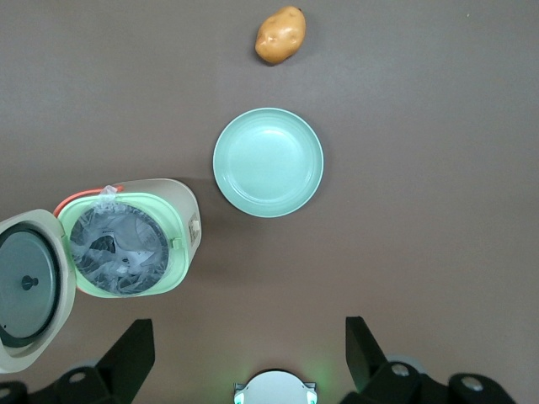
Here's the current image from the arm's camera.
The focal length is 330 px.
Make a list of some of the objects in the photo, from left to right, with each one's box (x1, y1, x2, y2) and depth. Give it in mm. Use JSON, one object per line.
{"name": "white trash can", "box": [0, 178, 201, 373], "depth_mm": 461}
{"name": "turquoise plate", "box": [213, 108, 323, 217], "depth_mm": 603}
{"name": "brown potato", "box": [255, 6, 306, 64], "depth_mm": 504}

